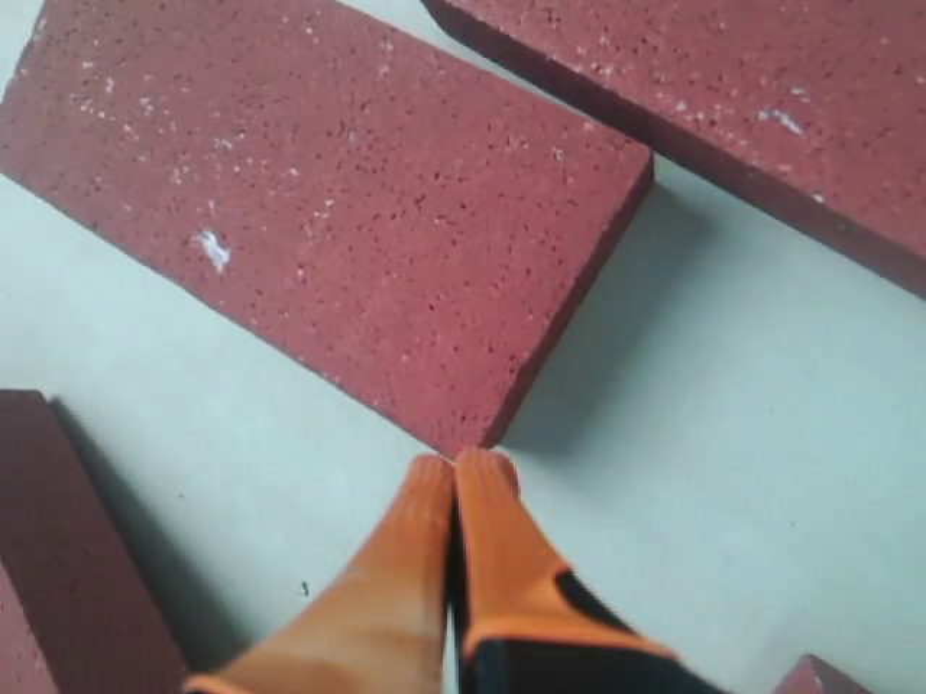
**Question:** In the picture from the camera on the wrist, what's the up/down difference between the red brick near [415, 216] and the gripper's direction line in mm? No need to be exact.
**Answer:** up 21 millimetres

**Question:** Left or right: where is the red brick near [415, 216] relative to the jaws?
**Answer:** left

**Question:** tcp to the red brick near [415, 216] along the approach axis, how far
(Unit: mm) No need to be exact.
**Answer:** about 129 millimetres

